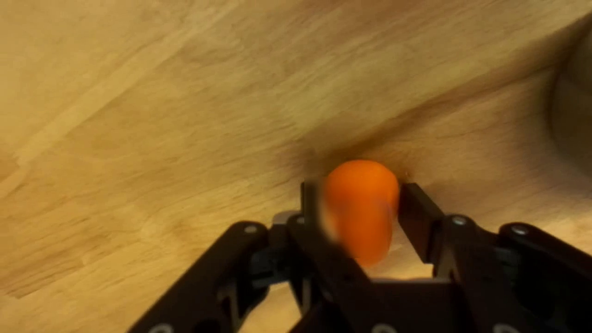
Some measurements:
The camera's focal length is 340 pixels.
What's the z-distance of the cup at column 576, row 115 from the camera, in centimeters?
The camera is 13.7 cm from the cup at column 576, row 115.
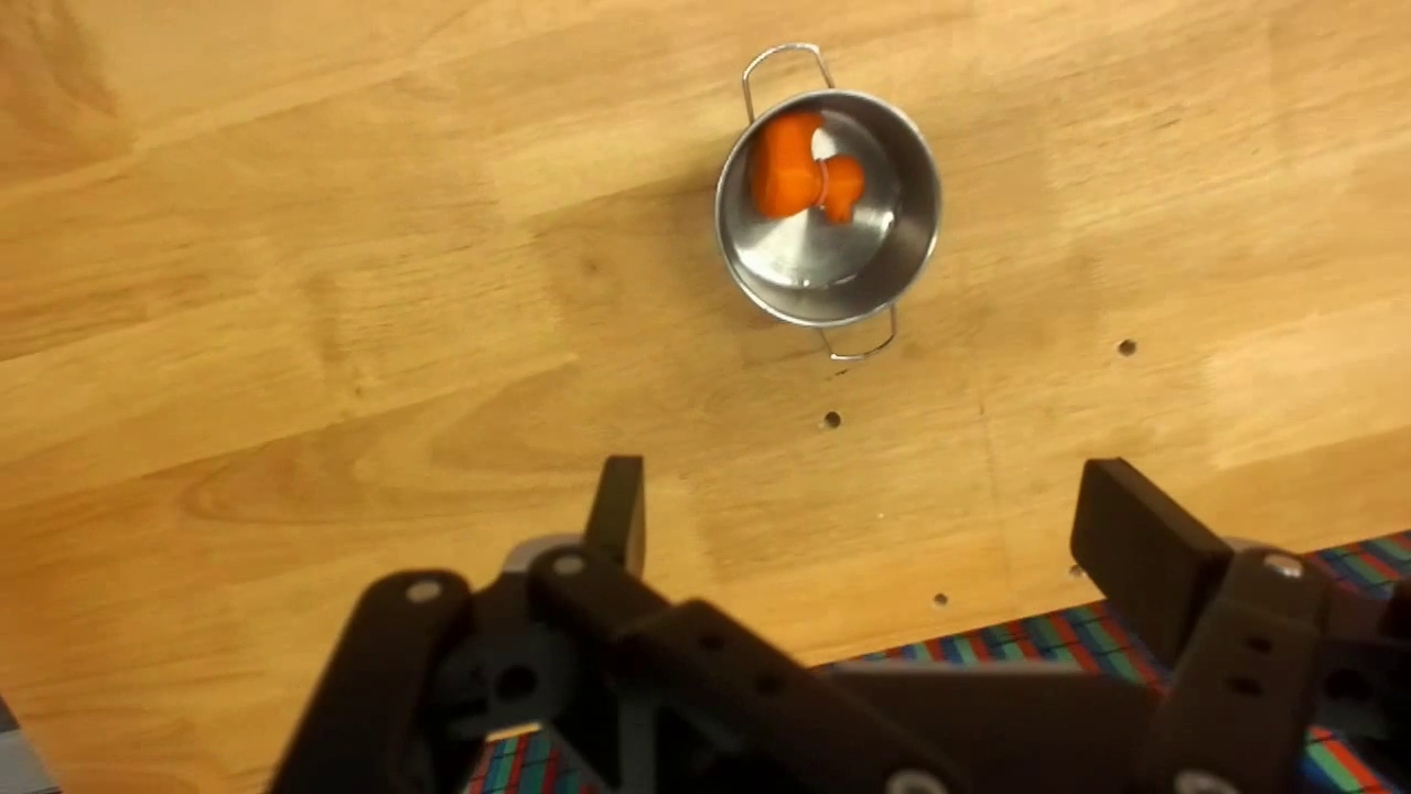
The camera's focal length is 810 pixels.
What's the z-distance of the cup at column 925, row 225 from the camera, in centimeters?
The camera is 37.3 cm from the cup at column 925, row 225.
